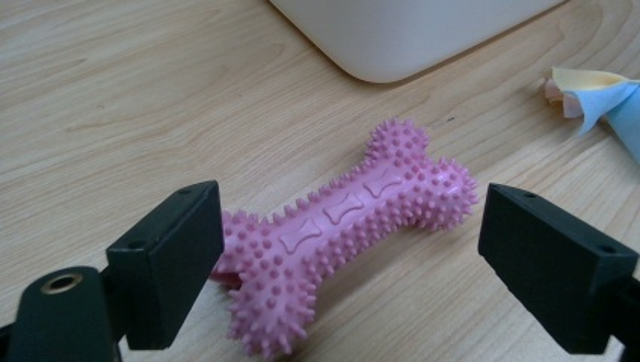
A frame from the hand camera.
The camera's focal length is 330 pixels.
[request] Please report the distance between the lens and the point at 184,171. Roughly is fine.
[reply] 173 mm or so.
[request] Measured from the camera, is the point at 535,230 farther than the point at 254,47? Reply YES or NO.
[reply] NO
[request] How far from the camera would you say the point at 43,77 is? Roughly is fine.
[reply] That's 206 mm.
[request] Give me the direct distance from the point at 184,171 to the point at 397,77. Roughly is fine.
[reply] That's roughly 133 mm.
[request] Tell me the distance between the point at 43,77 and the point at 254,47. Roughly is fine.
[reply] ~134 mm
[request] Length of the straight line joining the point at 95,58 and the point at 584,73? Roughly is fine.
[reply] It's about 299 mm.
